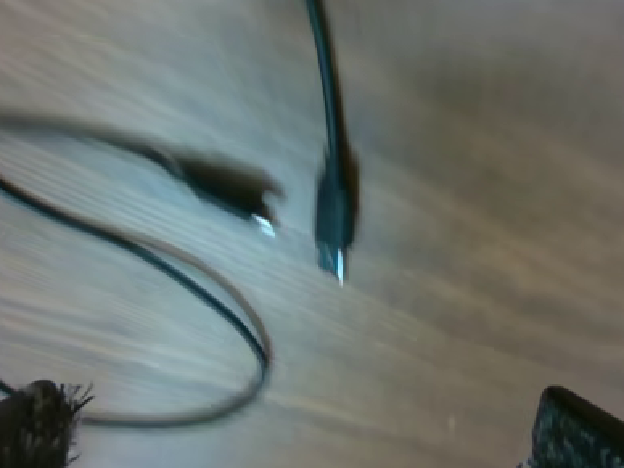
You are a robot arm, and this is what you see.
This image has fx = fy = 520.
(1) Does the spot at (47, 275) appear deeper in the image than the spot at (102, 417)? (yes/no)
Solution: no
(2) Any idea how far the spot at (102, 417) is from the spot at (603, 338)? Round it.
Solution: 0.26 m
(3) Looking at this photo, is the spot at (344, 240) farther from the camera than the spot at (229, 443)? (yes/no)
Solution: no
